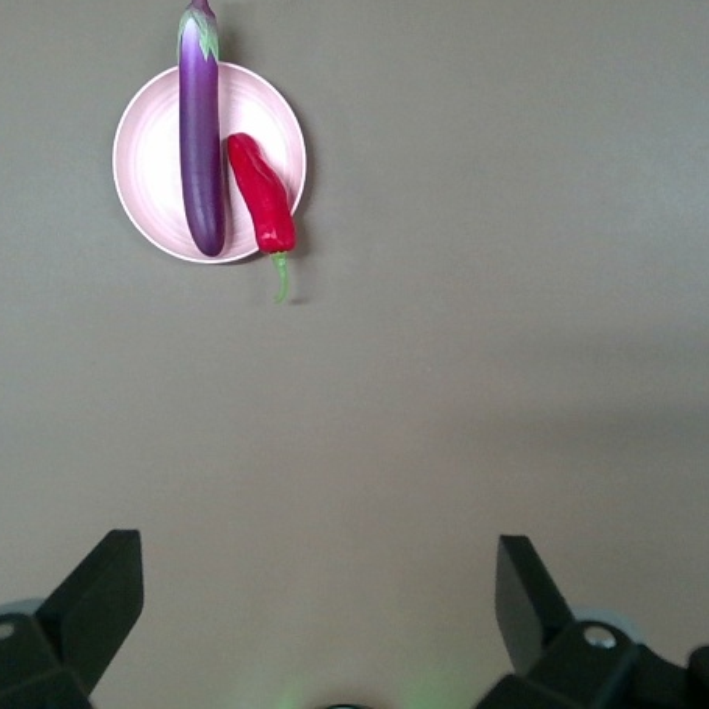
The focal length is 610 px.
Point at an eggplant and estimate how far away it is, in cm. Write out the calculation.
Position in the image: (203, 133)
Edge pixels: (179, 119), (218, 117)
Span in pixels = √((218 - 179)² + (119 - 117)²) = 39 px
Real span ≈ 3.6 cm
Distance from the camera = focal length · real span / span in pixels = 610 · 3.6 / 39 = 56.3 cm
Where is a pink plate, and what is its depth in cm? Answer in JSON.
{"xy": [145, 164], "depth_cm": 62.9}
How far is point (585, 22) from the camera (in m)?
0.59
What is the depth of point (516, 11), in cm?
59.2
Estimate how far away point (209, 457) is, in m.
0.67
